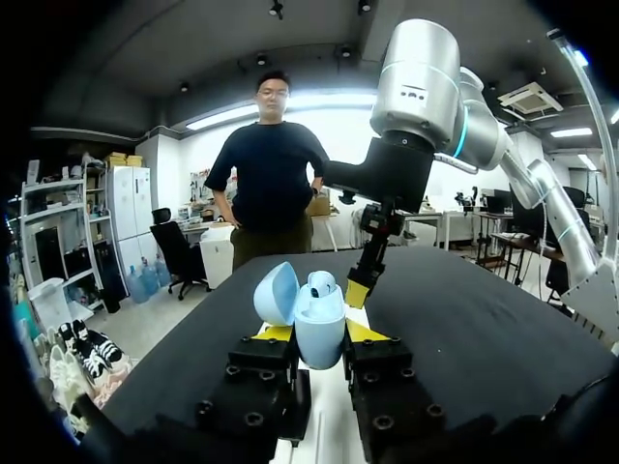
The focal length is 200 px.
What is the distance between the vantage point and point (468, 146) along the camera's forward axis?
0.18m

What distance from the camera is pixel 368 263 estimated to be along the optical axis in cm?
20.2

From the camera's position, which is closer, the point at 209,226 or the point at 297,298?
the point at 297,298

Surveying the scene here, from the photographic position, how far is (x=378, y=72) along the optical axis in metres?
2.19

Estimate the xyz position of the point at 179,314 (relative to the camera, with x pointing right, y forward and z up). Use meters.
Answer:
(-1.485, 1.627, -0.735)

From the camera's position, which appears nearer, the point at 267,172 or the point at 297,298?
the point at 297,298

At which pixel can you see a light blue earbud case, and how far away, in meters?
(319, 324), 0.079 meters

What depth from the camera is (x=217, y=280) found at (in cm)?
214.8

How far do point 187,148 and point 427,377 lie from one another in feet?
14.26

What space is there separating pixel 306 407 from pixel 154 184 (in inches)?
150.75

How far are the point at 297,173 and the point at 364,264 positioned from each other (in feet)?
2.41

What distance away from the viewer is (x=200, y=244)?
6.557 ft

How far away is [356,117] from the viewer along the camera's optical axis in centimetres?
279.8

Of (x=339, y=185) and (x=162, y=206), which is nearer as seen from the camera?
(x=339, y=185)

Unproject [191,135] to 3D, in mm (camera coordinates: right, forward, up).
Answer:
(-2504, 2893, 2049)

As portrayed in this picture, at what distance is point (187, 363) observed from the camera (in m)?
0.19

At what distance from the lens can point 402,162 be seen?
168mm

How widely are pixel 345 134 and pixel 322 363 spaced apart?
3.30 meters
